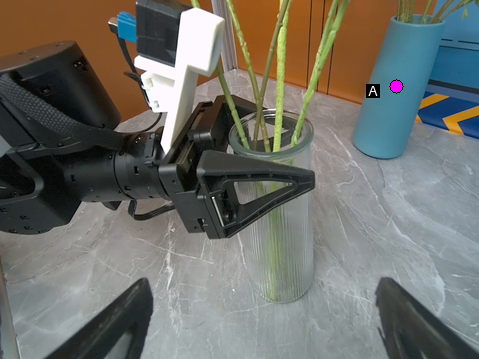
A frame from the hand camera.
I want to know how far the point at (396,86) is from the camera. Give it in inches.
around 14.0 inches

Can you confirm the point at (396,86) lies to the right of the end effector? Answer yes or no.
yes

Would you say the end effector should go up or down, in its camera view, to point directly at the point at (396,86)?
up

